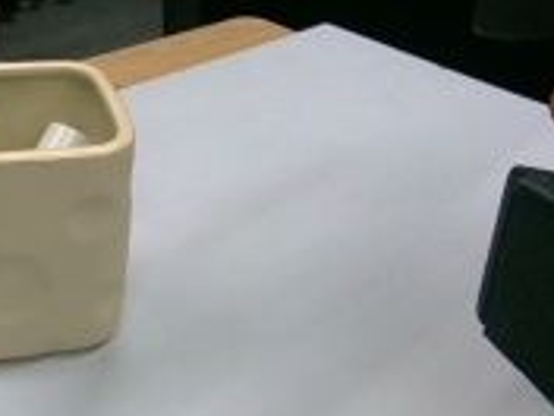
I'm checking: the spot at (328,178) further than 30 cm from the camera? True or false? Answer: true
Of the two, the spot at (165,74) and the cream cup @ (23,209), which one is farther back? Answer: Farther: the spot at (165,74)
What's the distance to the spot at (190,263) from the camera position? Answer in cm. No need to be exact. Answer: It's roughly 37 cm from the lens.
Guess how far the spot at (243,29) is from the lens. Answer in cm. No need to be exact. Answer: 72 cm.
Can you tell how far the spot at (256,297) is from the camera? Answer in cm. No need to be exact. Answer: It's roughly 35 cm from the lens.
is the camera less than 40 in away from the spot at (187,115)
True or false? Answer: true
